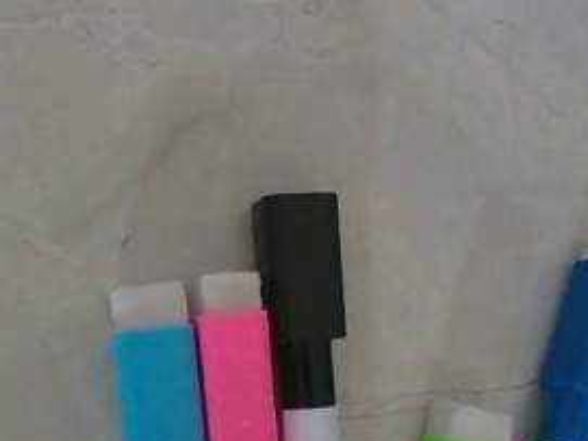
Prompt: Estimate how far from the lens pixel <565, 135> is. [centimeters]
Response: 17.0

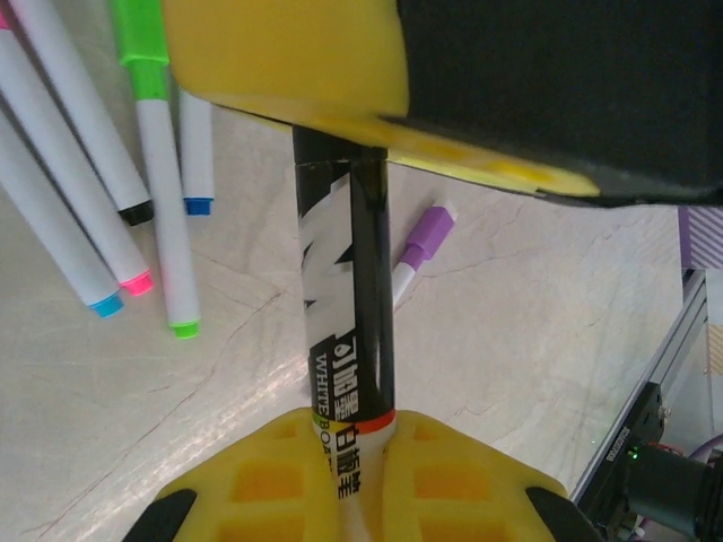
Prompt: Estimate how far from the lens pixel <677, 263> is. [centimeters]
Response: 49.6

